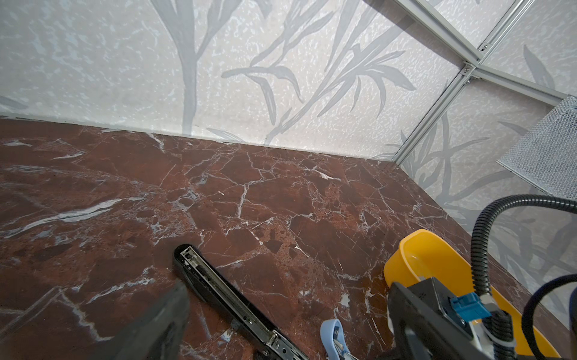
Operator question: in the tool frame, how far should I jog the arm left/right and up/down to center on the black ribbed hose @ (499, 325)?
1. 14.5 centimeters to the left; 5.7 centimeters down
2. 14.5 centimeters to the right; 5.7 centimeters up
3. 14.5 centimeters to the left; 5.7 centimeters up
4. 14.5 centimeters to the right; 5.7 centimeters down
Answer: 4.
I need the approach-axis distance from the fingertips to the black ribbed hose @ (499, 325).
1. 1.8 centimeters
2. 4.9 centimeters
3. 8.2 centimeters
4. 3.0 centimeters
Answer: 1.
